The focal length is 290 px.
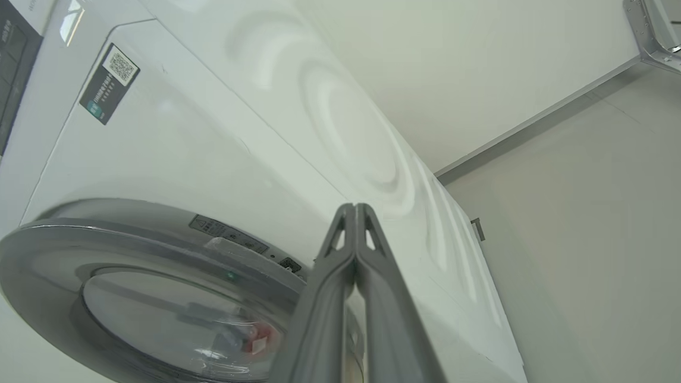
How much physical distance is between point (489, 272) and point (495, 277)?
0.61 inches

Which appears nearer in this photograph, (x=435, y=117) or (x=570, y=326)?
(x=570, y=326)

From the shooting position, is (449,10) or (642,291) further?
(449,10)

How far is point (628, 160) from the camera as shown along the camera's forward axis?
565 millimetres

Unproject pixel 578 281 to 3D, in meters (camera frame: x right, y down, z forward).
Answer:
(0.407, 0.154, 0.472)

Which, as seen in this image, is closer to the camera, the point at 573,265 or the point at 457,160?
the point at 573,265

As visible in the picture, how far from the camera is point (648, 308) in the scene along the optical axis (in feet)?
1.251

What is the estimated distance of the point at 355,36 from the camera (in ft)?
2.246

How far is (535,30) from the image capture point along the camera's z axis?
0.622m

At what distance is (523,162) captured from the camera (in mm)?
770

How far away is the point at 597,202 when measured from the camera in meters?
0.549

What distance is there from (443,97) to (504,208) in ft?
1.027

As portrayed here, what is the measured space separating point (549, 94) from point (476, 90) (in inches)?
6.94

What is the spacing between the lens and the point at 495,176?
0.807m

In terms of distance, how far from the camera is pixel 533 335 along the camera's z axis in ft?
1.509

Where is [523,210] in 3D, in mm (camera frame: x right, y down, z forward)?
(423, 43, 660)

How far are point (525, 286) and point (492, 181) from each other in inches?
13.68
